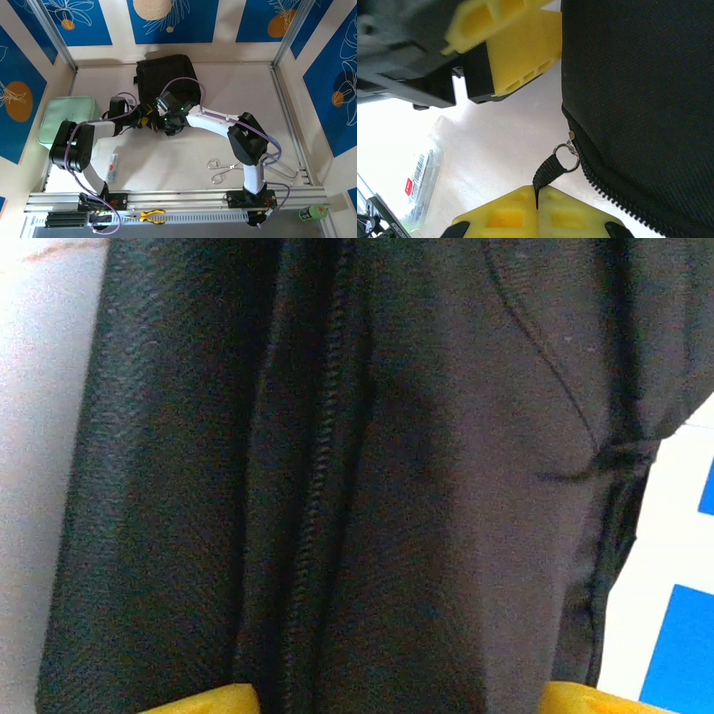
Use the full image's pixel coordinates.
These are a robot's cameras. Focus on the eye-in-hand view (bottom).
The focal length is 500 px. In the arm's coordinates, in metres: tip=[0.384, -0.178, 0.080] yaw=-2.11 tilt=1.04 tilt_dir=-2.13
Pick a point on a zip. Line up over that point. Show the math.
Zip: at (315, 523)
Where the gripper would land: (357, 687)
Gap right in the picture ≈ 0.007 m (as if seen from straight overhead; perspective puts the point's pixel left of the landing spot)
Gap up in the picture ≈ 0.029 m
Picture right, in the arm's axes = (cos(yaw), sin(yaw)) = (cos(-2.11), sin(-2.11)) = (-0.513, -0.858)
Picture up, in the arm's axes = (-sin(yaw), cos(yaw)) = (0.858, -0.513)
Move = gap right × picture right + gap up × picture up = 0.007 × (-0.513, -0.858) + 0.029 × (0.858, -0.513) = (0.021, -0.021) m
New position = tip + move = (0.384, -0.178) + (0.021, -0.021) = (0.405, -0.199) m
Distance to move = √(0.021² + (-0.021)²) = 0.030 m
Lined up already (within 0.02 m)? 0.030 ≥ 0.02, so no
